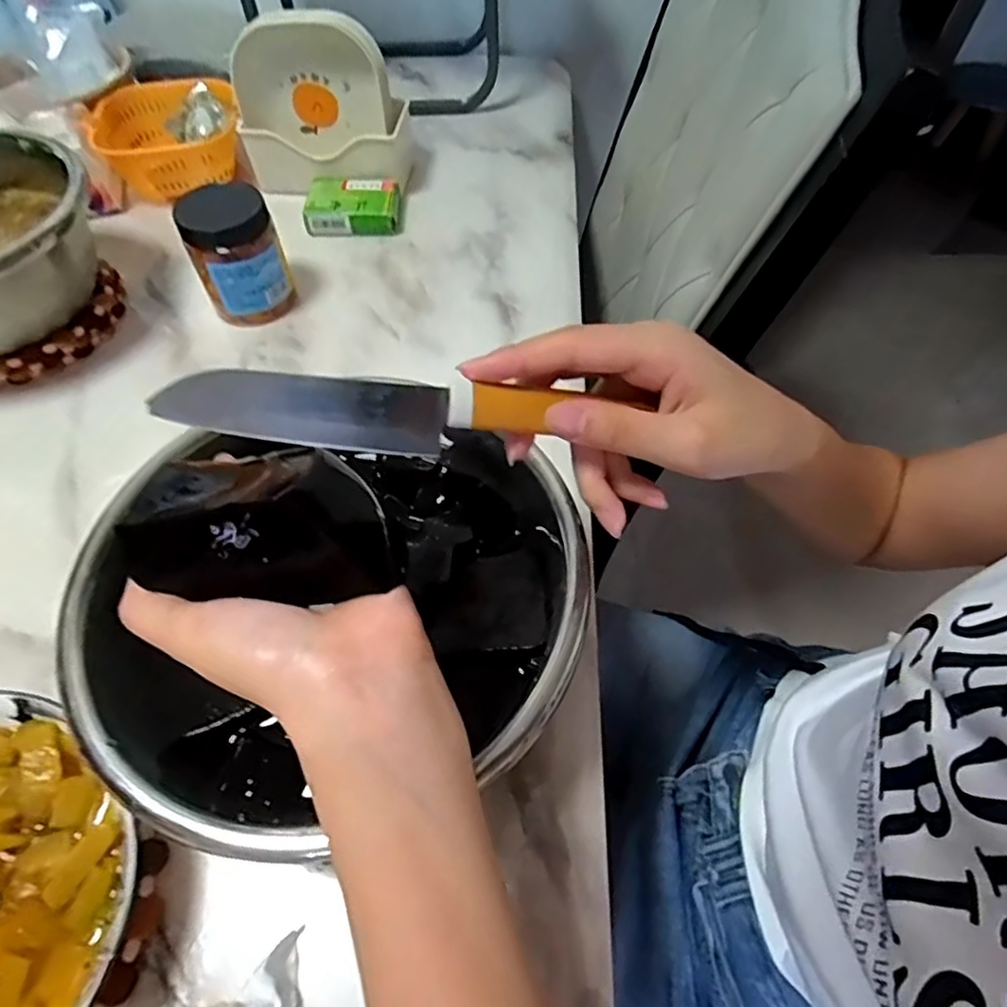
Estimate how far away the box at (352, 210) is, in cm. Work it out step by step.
Opposite edges: (303, 207), (402, 207)
Physical size ≈ 10.1 cm
Size in the image = 402 - 303 = 99 px
Focal length ≈ 620 px
Distance from the camera = focal length * physical size / size in the image = 620 * 10.1 / 99 = 63.3 cm
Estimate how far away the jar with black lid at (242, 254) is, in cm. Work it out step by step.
Opposite edges: (208, 185), (265, 324)
Physical size ≈ 12.6 cm
Size in the image = sqrt((265 - 208)^2 + (324 - 185)^2) = 150 px
Distance from the camera = focal length * physical size / size in the image = 620 * 12.6 / 150 = 52.1 cm
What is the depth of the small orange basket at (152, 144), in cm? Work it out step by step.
Opposite edges: (87, 139), (239, 139)
Physical size ≈ 16.2 cm
Size in the image = 239 - 87 = 152 px
Distance from the camera = focal length * physical size / size in the image = 620 * 16.2 / 152 = 66.1 cm
